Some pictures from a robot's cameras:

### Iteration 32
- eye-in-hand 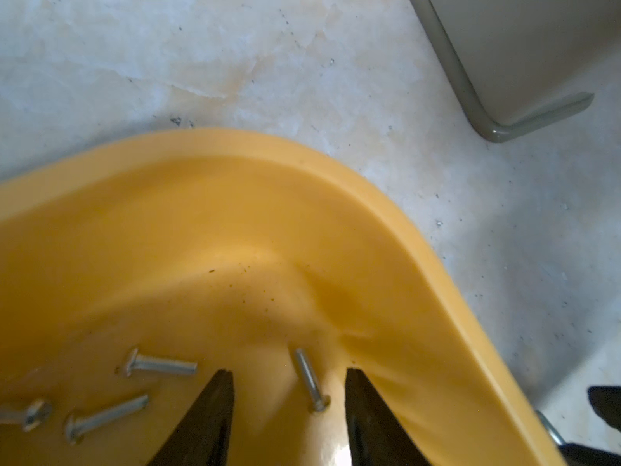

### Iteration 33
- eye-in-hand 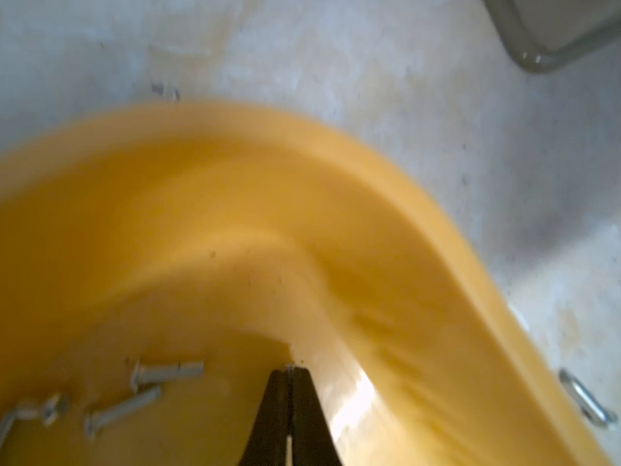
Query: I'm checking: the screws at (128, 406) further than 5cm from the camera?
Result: Yep.
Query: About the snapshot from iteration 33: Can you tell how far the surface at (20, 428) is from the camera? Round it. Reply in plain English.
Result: Its depth is about 8cm.
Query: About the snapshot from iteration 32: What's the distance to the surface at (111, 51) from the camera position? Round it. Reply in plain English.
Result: Roughly 11cm from the viewpoint.
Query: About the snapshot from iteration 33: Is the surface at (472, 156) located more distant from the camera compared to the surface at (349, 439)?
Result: Yep.
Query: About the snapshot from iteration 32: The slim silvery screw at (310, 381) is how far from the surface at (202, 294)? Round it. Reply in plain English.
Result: It comes to 5cm.
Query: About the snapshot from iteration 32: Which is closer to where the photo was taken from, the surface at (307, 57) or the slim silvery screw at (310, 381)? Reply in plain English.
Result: Pretty sure it's the slim silvery screw at (310, 381).
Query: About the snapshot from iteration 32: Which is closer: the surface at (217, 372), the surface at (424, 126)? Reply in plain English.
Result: the surface at (217, 372)
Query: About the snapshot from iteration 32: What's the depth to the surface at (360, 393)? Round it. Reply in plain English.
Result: I'd estimate 8cm.
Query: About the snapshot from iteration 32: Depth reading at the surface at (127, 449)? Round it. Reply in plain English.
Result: The surface at (127, 449) sits about 8cm away.
